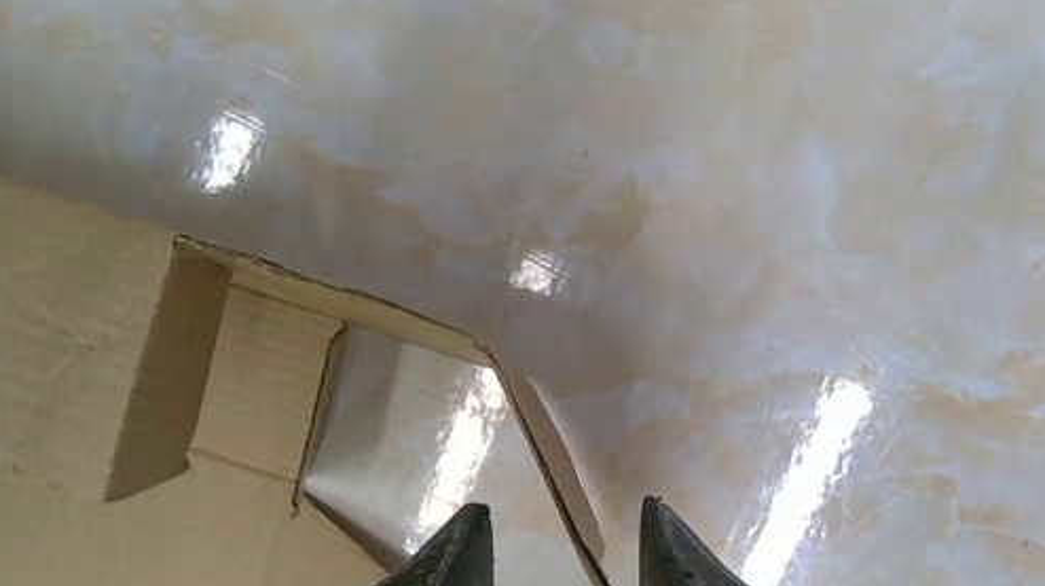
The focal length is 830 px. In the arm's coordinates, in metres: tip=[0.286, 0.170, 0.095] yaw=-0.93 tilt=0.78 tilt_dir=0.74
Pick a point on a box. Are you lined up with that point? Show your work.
Box: pixel (119, 381)
Where the gripper would land if it went straight down: (598, 453)
Gap right in the picture ≈ -0.076 m
Gap up in the picture ≈ 0.025 m
Picture right, in the arm's axes = (cos(yaw), sin(yaw)) = (cos(-0.93), sin(-0.93)) = (0.598, -0.802)
Picture up, in the arm's axes = (-sin(yaw), cos(yaw)) = (0.802, 0.598)
Move = gap right × picture right + gap up × picture up = -0.076 × (0.598, -0.802) + 0.025 × (0.802, 0.598) = (-0.025, 0.076) m
New position = tip + move = (0.286, 0.170) + (-0.025, 0.076) = (0.261, 0.246) m
Length of the move = √((-0.025)² + 0.076²) = 0.080 m
Lined up (within 0.02 m)? 0.080 ≥ 0.02, so no
